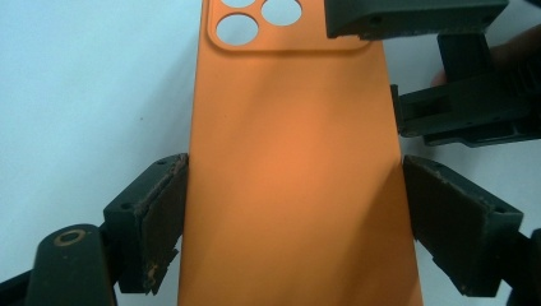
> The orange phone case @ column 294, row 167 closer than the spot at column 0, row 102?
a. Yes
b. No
a
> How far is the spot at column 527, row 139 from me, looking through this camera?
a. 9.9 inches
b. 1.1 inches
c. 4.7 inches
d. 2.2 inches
c
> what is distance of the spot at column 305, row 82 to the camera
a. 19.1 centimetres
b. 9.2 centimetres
b
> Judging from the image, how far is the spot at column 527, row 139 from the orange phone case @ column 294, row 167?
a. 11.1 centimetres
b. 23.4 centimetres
a
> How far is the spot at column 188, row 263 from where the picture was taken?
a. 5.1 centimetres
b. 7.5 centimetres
b
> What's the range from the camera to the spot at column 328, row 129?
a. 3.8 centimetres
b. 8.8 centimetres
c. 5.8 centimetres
b
